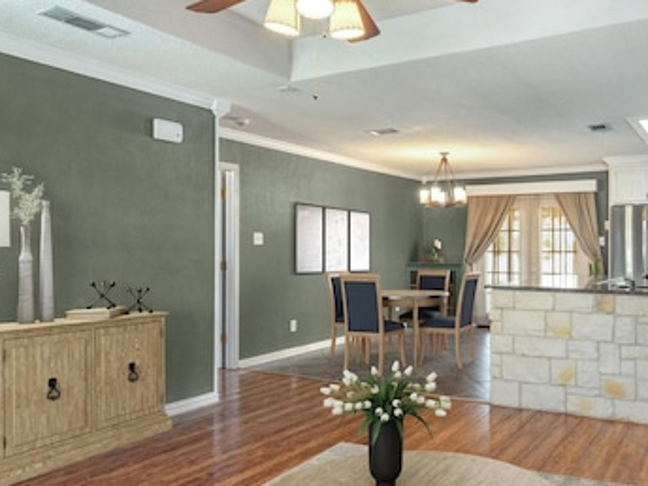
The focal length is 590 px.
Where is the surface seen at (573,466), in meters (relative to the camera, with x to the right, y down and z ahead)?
(1.37, 1.23, 3.01)

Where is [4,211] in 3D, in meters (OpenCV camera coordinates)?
(-1.50, -0.14, 3.17)

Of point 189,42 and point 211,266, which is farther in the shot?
point 211,266

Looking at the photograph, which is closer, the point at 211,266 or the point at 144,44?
the point at 144,44

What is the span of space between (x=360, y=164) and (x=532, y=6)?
4754 millimetres

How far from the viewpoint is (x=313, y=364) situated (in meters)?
6.26

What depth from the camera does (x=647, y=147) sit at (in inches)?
244

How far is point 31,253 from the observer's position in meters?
3.68

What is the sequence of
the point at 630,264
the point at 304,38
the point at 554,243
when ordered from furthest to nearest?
the point at 554,243, the point at 630,264, the point at 304,38

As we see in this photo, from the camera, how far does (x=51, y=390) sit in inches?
136

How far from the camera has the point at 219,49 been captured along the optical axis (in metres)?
3.83

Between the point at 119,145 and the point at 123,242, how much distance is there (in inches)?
25.3

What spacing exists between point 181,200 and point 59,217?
3.06ft

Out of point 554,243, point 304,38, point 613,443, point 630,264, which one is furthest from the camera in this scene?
point 554,243

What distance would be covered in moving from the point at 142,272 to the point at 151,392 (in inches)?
34.1

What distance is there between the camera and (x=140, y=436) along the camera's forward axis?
12.8ft

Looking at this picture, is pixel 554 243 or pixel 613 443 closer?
pixel 613 443

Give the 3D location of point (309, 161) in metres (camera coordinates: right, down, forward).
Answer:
(-0.12, -0.95, 7.13)

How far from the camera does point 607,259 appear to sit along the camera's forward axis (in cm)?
755

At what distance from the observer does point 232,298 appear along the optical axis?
6.19 m

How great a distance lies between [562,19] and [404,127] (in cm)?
258

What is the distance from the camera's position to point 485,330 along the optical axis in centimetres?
841

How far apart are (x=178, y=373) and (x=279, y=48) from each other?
2470mm
